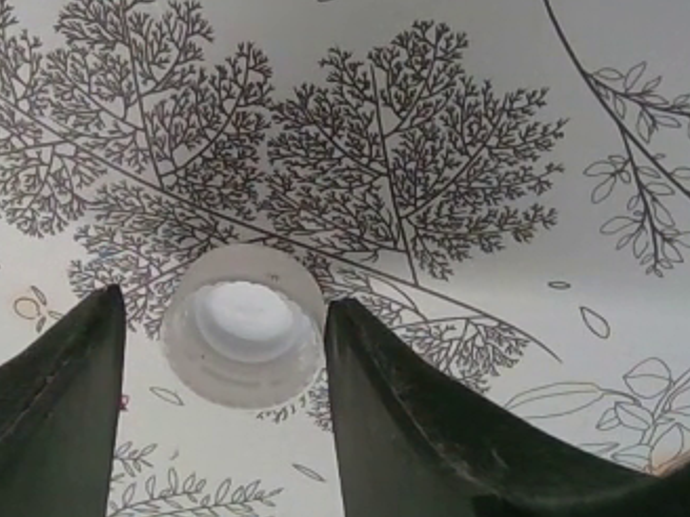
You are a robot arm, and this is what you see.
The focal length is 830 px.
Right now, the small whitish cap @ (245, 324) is 0.8 cm from the gripper tips.
